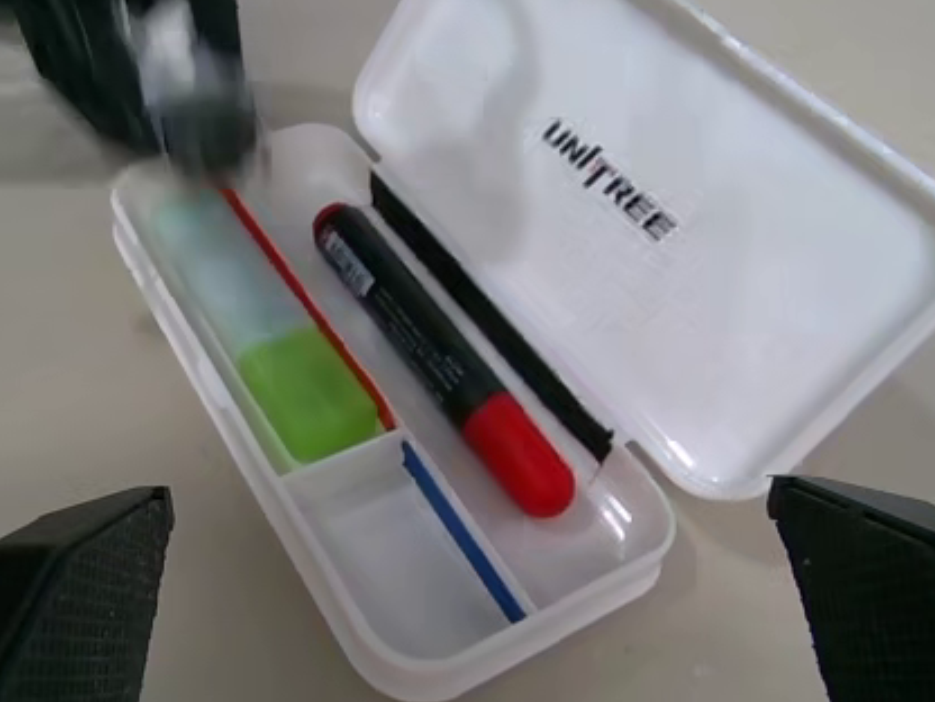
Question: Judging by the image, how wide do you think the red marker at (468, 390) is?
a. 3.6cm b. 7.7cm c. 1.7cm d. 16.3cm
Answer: c. 1.7cm

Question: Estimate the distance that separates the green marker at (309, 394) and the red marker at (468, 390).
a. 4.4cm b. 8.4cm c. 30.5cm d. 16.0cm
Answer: a. 4.4cm

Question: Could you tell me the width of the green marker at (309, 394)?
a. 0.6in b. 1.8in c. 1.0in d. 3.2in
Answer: c. 1.0in

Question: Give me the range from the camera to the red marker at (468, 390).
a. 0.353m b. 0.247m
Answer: b. 0.247m

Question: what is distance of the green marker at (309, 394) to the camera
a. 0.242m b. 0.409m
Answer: a. 0.242m

